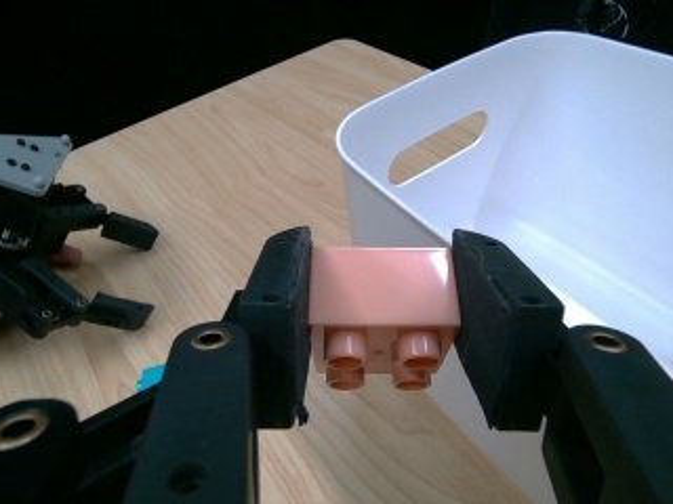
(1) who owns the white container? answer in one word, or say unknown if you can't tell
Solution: unknown
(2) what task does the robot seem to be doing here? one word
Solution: sorting
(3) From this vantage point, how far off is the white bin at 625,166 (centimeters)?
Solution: That's 27.4 cm.
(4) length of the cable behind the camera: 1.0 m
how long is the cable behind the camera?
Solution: 1.0 m
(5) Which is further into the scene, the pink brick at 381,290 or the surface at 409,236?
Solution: The surface at 409,236, I'd say.
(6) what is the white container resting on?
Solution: it's on a light wooden table.
